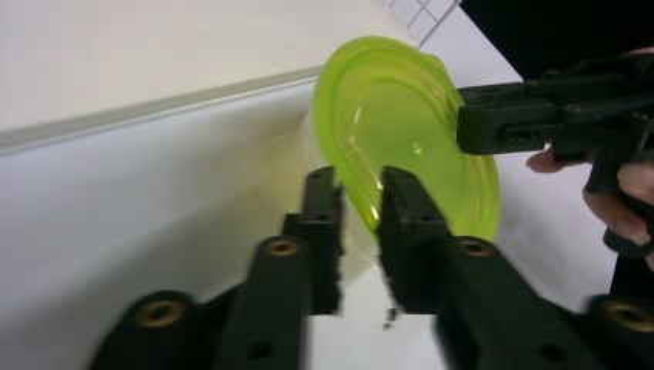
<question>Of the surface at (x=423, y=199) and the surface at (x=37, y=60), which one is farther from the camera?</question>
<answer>The farther one is the surface at (x=37, y=60).</answer>
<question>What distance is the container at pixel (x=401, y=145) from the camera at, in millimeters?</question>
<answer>Approximately 158 millimeters.</answer>
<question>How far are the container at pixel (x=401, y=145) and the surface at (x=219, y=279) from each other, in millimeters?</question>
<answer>Around 101 millimeters, point to point.</answer>
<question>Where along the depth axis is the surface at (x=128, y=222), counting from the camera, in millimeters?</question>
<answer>The surface at (x=128, y=222) sits about 133 millimeters away.</answer>
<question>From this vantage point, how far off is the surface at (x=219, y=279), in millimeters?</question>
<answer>About 140 millimeters from the camera.</answer>
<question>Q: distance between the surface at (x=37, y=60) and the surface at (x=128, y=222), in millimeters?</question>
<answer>About 73 millimeters, straight-line.</answer>
